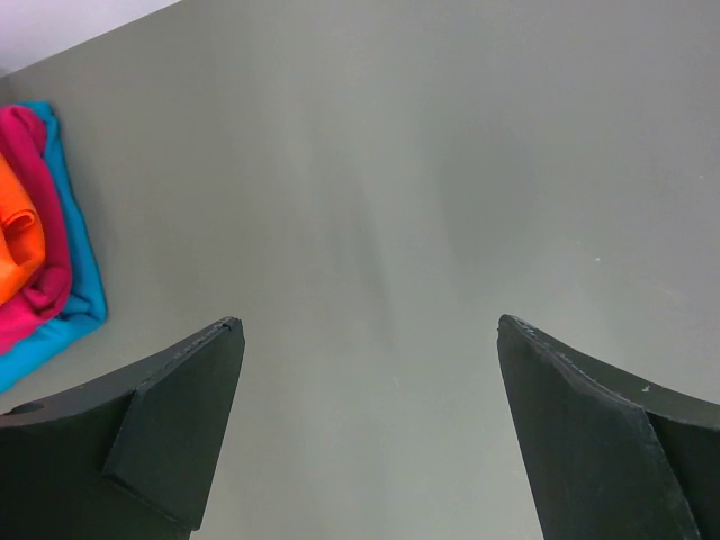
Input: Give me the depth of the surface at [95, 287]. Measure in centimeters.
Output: 34.6
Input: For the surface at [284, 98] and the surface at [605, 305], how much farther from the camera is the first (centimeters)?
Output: 5.2
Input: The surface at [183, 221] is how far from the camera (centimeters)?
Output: 33.7
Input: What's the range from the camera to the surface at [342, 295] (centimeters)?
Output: 30.6
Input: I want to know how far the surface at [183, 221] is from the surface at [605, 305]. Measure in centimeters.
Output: 30.1
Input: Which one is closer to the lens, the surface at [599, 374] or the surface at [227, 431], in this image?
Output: surface at [599, 374]
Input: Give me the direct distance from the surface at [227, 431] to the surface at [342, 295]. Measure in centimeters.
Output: 13.6
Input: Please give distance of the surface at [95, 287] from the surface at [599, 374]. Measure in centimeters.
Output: 36.5
